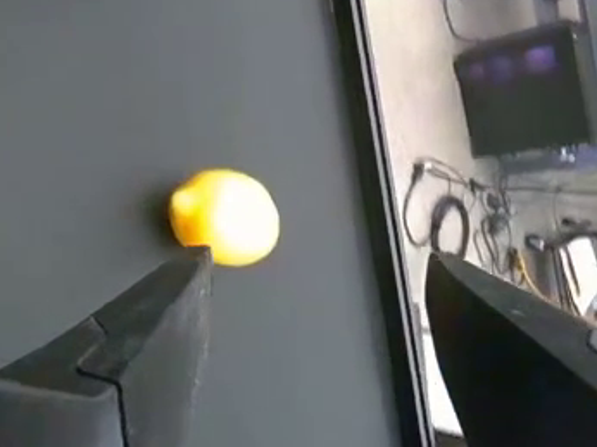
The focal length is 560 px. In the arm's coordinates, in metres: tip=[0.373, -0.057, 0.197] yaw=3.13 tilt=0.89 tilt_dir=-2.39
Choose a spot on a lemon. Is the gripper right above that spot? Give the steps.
Lemon: at (225, 220)
Going straight down, the gripper lands at: (3, 279)
Error right in the picture ~ 0.098 m
Error up in the picture ~ 0.033 m
Picture right, in the arm's axes = (cos(yaw), sin(yaw)) = (cos(3.13), sin(3.13)) = (-1.000, 0.012)
Picture up, in the arm's axes = (-sin(yaw), cos(yaw)) = (-0.012, -1.000)
Move = error right * picture right + error up * picture up = 0.098 * (-1.000, 0.012) + 0.033 * (-0.012, -1.000) = (-0.098, -0.032) m
New position = tip + move = (0.373, -0.057) + (-0.098, -0.032) = (0.275, -0.089) m
Length of the move = sqrt((-0.098)**2 + (-0.032)**2) = 0.103 m
Lined up (within 0.02 m)? 0.103 >= 0.02, so no
